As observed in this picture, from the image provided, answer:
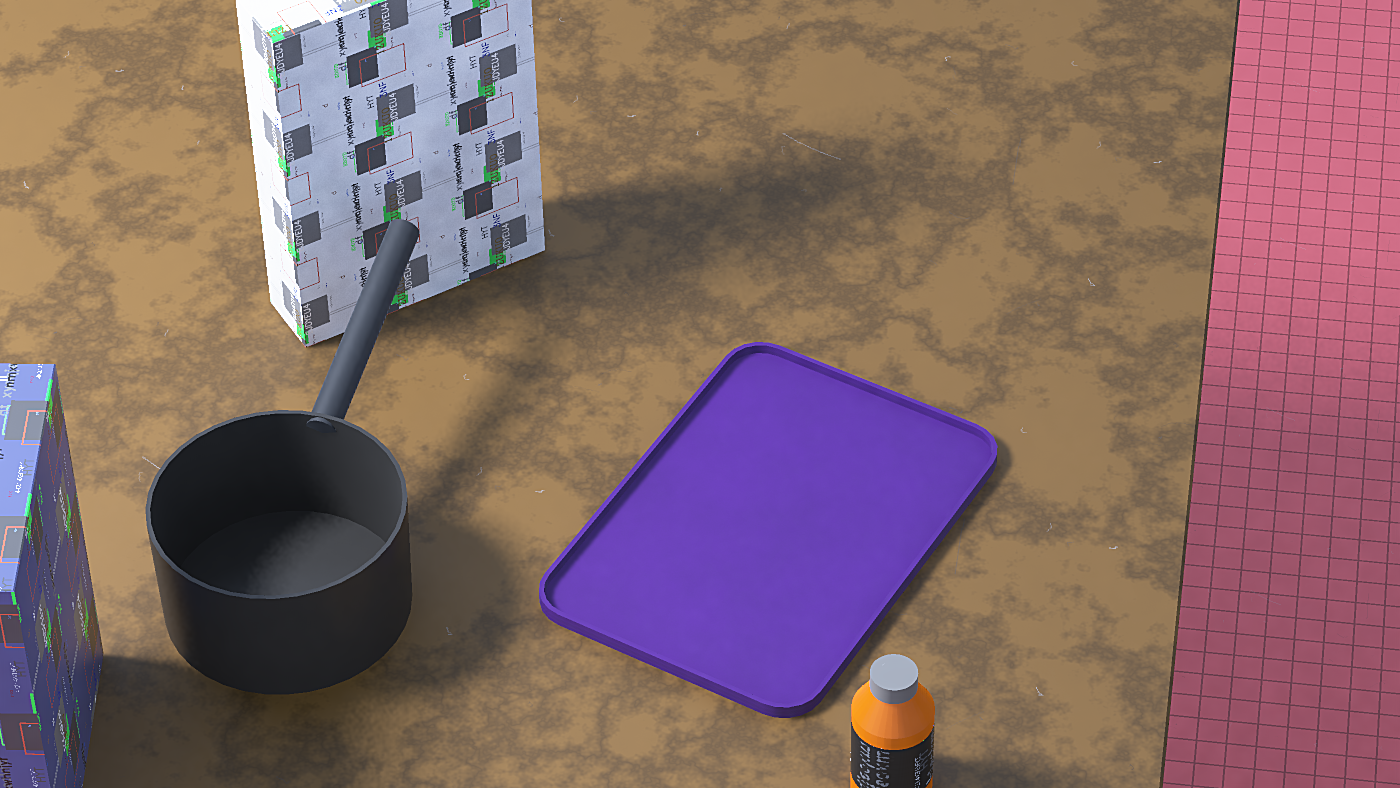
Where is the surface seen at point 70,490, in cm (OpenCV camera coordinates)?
(-39.5, 6.1, 276.1)

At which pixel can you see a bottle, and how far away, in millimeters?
[892, 728], 2732 millimeters

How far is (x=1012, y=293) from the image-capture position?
312.5cm

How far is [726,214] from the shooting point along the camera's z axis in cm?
318.8

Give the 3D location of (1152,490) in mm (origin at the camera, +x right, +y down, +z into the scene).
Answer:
(307, 65, 2985)

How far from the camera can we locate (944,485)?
9.801ft

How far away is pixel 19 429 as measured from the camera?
2.664 metres

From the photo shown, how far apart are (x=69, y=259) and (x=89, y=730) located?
0.457m

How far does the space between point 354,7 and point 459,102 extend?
5.25 inches

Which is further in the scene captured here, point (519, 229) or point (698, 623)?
point (519, 229)

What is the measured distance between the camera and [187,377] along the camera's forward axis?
3.077 metres

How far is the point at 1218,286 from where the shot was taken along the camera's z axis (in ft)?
14.608

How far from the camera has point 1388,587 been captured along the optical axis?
4157 millimetres

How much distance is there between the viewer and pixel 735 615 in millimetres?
2906

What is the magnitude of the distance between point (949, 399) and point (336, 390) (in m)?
0.433

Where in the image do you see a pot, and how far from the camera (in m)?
(290,528), 2.967 m

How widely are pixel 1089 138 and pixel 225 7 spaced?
2.197 feet

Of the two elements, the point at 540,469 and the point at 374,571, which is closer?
the point at 374,571
